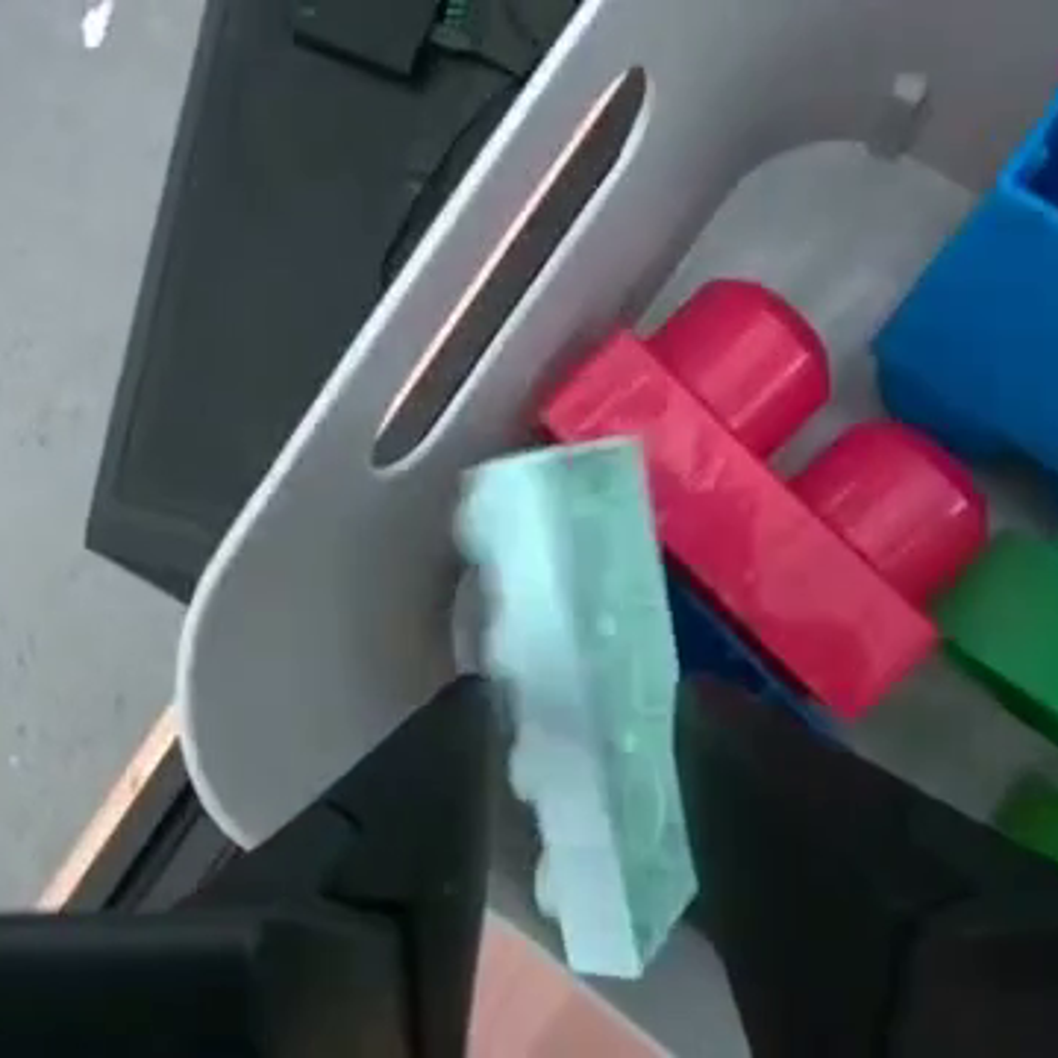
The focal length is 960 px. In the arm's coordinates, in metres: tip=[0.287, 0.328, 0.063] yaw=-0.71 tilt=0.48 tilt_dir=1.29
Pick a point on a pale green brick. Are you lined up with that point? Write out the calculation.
Pale green brick: at (583, 692)
Where the gripper would land: (576, 703)
Error right in the picture: about 0.001 m
Error up in the picture: about 0.001 m
Picture right, in the arm's axes = (cos(yaw), sin(yaw)) = (cos(-0.71), sin(-0.71)) = (0.758, -0.652)
Picture up, in the arm's axes = (-sin(yaw), cos(yaw)) = (0.652, 0.758)
Move = error right * picture right + error up * picture up = 0.001 * (0.758, -0.652) + 0.001 * (0.652, 0.758) = (0.001, 0.000) m
Target = tip + move = (0.287, 0.328) + (0.001, 0.000) = (0.288, 0.328) m
Length of the move = sqrt(0.001^2 + 0.000^2) = 0.001 m
Lined up (within 0.02 m)? 0.001 < 0.02, so yes
